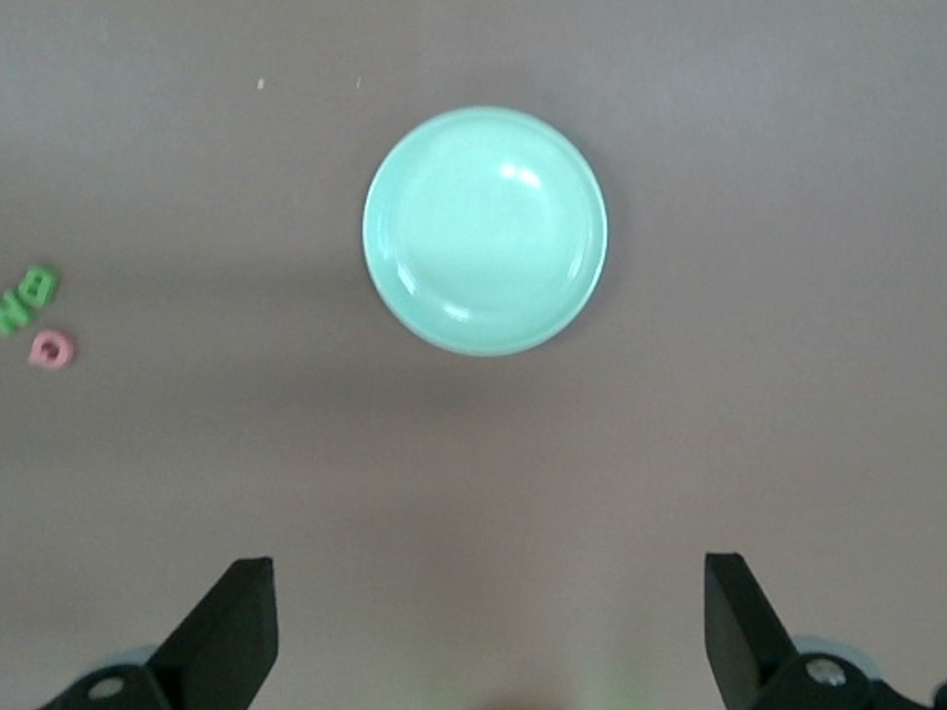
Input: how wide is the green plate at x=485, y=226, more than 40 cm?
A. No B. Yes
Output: A
